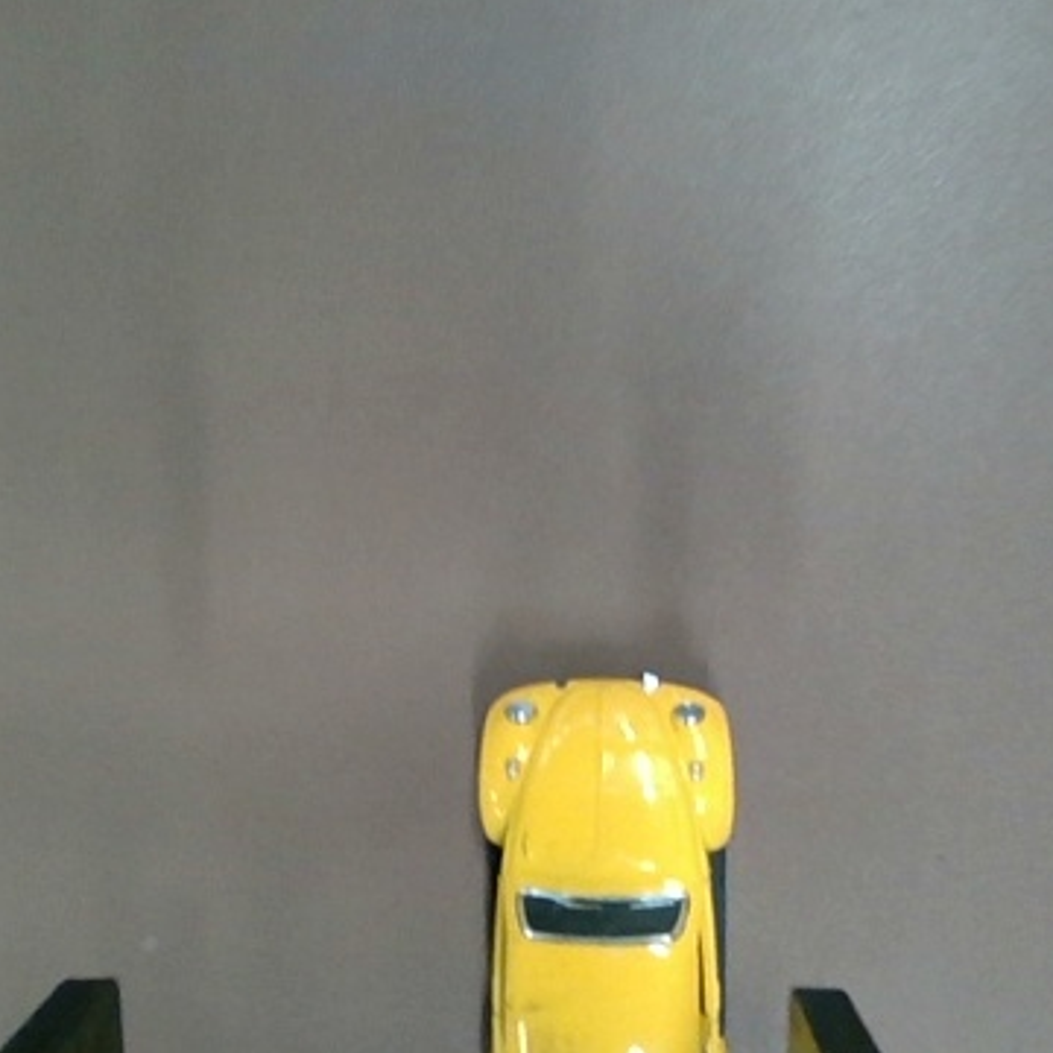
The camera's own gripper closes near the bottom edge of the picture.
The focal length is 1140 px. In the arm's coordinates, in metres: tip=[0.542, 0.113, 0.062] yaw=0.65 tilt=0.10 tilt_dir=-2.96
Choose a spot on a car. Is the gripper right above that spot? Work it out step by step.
Car: at (606, 993)
Where the gripper would land: (493, 923)
Error right in the picture ~ 0.020 m
Error up in the picture ~ -0.010 m
Picture right, in the arm's axes = (cos(yaw), sin(yaw)) = (cos(0.65), sin(0.65)) = (0.796, 0.605)
Picture up, in the arm's axes = (-sin(yaw), cos(yaw)) = (-0.605, 0.796)
Move = error right * picture right + error up * picture up = 0.020 * (0.796, 0.605) + (-0.010) * (-0.605, 0.796) = (0.022, 0.004) m
Goal = tip + move = (0.542, 0.113) + (0.022, 0.004) = (0.564, 0.117) m
Length of the move = sqrt(0.022**2 + 0.004**2) = 0.022 m
Lined up (within 0.02 m)? 0.022 >= 0.02, so no
